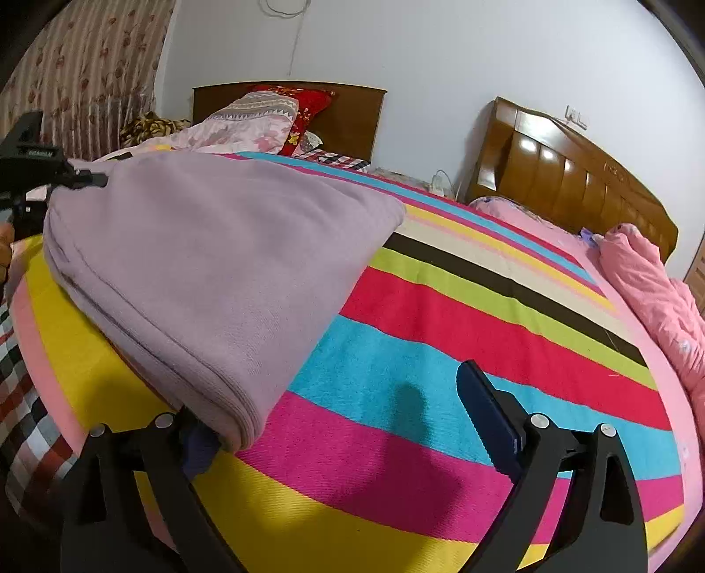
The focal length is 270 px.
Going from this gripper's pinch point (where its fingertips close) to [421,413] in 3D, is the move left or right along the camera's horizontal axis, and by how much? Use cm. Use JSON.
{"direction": "right", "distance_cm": 3.3}

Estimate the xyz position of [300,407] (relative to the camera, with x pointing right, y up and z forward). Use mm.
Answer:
(-25, -53, 116)

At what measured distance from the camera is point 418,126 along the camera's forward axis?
1.330 meters

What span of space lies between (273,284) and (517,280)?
0.894ft

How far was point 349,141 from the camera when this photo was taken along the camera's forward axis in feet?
4.792

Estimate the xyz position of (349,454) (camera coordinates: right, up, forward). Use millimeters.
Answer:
(-2, -69, 101)

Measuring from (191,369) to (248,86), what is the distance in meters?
1.996

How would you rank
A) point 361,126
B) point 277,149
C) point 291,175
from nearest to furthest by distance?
1. point 291,175
2. point 277,149
3. point 361,126

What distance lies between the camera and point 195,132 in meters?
1.135

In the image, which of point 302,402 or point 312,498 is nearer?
point 312,498

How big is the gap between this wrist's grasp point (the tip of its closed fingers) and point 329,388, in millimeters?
17

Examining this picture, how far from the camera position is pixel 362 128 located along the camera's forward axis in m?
1.398

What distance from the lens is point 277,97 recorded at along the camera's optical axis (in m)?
1.113

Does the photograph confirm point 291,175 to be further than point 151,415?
Yes

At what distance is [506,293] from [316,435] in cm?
22.3

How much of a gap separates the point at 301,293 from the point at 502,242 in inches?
14.29

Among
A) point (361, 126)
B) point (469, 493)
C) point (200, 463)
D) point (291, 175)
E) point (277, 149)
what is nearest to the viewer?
point (200, 463)

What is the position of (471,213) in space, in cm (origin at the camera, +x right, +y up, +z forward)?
(21.7, 14.7, 46.0)

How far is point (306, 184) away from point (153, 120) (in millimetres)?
2156

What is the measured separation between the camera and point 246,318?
3.81 inches

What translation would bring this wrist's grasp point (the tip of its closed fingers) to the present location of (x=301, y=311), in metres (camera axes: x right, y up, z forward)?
(-0.024, 0.028, -0.012)

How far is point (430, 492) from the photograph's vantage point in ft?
0.294

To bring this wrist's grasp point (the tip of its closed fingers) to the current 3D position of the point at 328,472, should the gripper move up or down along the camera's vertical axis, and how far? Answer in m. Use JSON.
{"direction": "down", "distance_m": 0.036}

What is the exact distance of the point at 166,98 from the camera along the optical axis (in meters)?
1.461

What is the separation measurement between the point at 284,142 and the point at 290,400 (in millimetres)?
1294

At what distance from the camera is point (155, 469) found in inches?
1.71

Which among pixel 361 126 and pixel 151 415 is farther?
pixel 361 126
